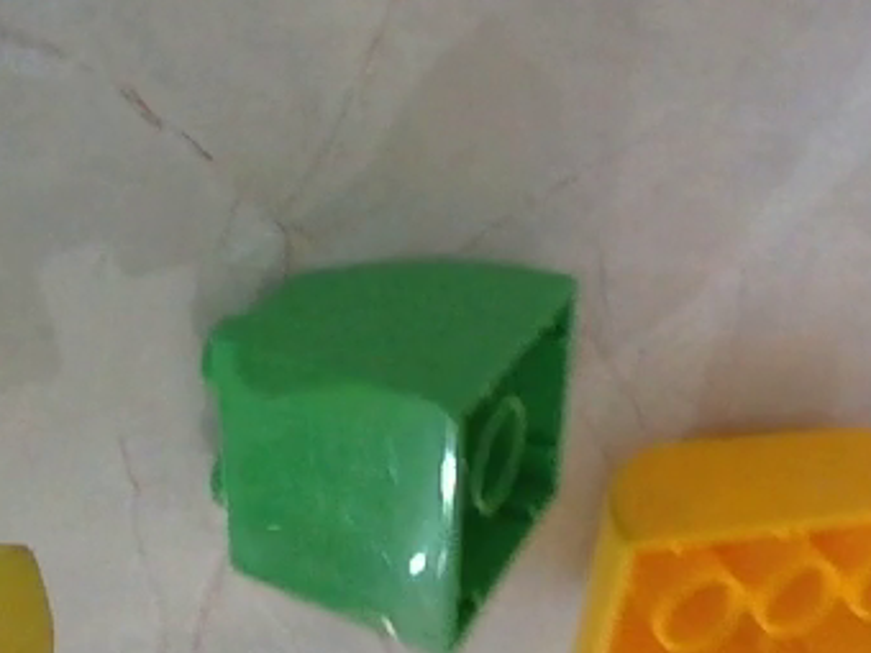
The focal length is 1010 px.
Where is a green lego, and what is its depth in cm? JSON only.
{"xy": [390, 393], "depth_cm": 9.7}
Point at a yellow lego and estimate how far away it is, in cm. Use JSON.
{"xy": [759, 559], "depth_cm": 13.4}
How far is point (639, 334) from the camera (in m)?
0.137
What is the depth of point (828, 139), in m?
0.135
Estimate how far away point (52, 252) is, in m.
0.106
